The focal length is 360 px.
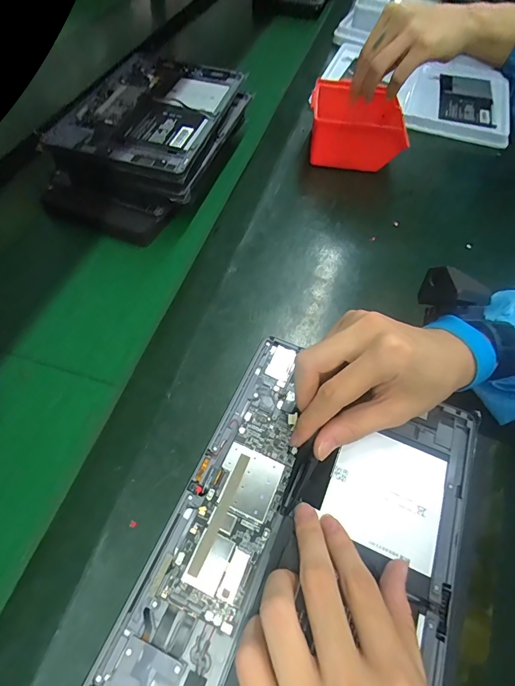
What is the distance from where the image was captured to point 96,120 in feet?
1.478

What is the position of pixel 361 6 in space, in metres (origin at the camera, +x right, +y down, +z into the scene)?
(0.237, -0.769, 0.834)

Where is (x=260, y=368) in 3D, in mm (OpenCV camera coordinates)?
(3, 20, 284)

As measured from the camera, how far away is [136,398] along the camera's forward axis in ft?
1.056

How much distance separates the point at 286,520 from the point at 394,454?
0.283 ft

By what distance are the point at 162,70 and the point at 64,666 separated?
0.675 m

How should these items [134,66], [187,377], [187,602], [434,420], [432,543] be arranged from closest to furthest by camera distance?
[187,602]
[432,543]
[434,420]
[187,377]
[134,66]

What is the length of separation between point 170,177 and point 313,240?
179mm

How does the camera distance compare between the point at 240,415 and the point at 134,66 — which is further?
the point at 134,66

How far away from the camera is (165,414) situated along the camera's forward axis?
1.025ft

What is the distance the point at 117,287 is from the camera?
420mm

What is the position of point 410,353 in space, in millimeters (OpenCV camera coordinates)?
(91, 6, 217)

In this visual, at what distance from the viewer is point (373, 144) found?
49.2 cm

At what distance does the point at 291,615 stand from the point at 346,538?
65 mm

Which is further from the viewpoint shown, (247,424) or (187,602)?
(247,424)

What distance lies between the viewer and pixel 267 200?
1.585 ft

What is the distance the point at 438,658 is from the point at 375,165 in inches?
21.25

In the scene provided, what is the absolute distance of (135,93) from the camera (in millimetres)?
485

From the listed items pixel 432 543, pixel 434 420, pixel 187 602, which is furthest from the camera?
pixel 434 420

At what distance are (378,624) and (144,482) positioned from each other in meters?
0.185

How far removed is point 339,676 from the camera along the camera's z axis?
0.146m

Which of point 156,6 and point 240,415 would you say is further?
point 156,6

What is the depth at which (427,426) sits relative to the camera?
0.868 feet
